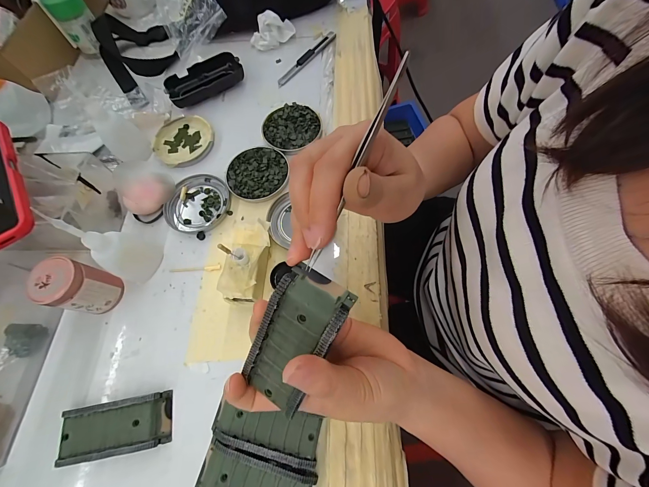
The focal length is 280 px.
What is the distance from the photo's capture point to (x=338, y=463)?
0.24m

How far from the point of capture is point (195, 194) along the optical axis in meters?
0.36

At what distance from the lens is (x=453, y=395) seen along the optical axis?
0.740 ft

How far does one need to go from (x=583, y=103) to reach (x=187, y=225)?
14.50 inches

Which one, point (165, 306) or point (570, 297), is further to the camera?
point (165, 306)

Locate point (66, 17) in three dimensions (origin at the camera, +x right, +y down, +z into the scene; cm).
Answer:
(-39.0, -34.2, 42.5)

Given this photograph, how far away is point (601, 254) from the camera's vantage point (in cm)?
16.2

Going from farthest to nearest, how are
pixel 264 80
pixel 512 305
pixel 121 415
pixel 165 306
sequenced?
1. pixel 264 80
2. pixel 165 306
3. pixel 121 415
4. pixel 512 305

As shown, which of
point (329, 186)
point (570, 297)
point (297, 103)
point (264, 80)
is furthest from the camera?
point (264, 80)

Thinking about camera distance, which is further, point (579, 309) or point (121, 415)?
point (121, 415)

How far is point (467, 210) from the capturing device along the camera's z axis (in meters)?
0.25

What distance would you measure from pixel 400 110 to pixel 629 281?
1.22 metres

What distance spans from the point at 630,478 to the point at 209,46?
2.081 feet

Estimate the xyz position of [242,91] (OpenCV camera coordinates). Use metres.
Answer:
(-0.123, -0.227, 0.420)

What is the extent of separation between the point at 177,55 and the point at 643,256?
1.935 feet

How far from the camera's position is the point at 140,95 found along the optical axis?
0.42 meters

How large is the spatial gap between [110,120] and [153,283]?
201 millimetres

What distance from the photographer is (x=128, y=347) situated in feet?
0.95

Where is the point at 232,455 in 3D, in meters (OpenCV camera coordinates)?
(-0.077, 0.176, 0.233)

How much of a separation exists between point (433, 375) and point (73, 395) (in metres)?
0.34

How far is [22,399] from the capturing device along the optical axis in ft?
0.92

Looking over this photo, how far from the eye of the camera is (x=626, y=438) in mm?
146

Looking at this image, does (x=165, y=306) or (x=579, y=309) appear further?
(x=165, y=306)
